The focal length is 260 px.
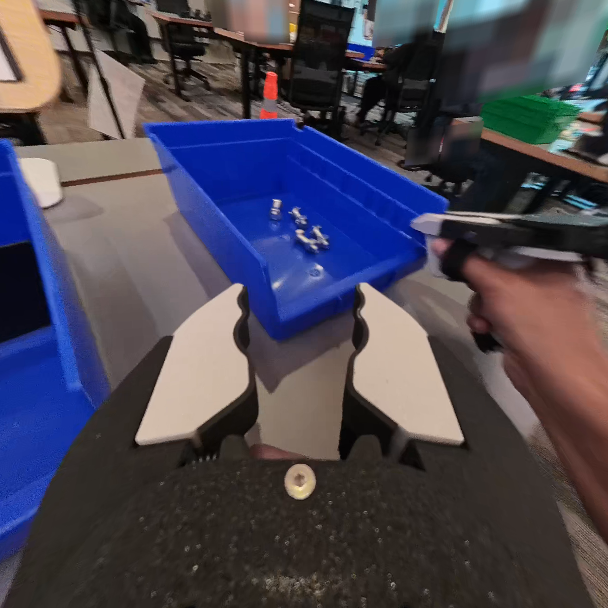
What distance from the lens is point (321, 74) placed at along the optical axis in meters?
2.225

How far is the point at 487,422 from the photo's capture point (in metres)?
0.063

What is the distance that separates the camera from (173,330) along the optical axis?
235 mm

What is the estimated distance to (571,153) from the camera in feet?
3.409

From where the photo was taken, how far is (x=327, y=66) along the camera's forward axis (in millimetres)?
2187

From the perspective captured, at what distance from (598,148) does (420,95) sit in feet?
8.655

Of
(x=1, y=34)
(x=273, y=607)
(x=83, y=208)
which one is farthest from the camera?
(x=83, y=208)

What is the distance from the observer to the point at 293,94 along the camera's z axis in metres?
2.276

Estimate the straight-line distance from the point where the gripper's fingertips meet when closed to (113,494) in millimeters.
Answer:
110

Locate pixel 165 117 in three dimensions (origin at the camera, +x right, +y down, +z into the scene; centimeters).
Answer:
(-154.8, -207.4, 284.3)

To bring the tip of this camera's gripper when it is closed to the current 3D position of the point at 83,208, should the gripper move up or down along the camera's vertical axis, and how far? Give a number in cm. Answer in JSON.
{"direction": "up", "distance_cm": 11.8}

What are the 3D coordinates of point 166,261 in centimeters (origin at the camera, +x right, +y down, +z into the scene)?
(-15.9, -4.9, 29.6)

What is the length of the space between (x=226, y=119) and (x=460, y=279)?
379.8cm

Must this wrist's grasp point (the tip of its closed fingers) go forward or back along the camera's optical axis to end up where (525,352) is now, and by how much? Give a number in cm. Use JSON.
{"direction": "forward", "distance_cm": 4.0}

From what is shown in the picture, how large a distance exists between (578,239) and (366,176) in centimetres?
22.3

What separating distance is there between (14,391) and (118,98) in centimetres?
239.3

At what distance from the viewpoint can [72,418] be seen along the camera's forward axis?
0.582 ft

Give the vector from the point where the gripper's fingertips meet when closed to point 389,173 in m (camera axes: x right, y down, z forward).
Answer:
(0.100, -0.142, 0.153)

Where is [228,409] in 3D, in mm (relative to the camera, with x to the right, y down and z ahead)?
(-20, 27, 66)

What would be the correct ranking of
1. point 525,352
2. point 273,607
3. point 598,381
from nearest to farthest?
point 273,607
point 598,381
point 525,352

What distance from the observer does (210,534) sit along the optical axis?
43mm

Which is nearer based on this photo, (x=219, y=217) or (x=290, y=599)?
(x=290, y=599)

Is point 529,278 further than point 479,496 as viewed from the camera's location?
Yes

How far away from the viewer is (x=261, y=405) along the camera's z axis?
0.200 m

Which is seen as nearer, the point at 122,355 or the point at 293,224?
the point at 122,355

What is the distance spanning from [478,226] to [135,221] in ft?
1.268

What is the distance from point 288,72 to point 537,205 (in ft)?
7.628
